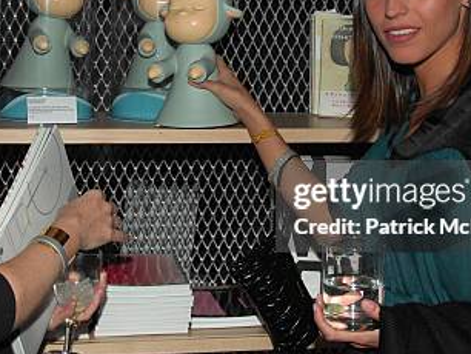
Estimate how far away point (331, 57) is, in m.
1.885
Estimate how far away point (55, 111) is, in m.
1.715
